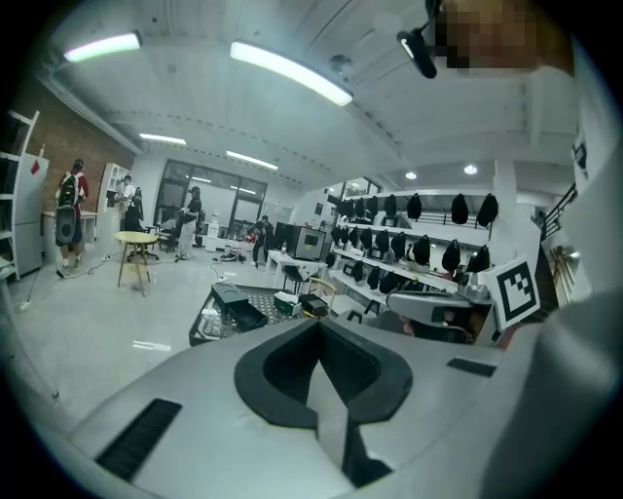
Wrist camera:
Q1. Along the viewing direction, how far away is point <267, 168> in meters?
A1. 4.07

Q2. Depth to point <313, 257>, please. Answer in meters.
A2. 2.12

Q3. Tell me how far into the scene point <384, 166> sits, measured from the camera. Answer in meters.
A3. 2.38

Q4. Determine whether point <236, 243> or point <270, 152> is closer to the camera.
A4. point <270, 152>

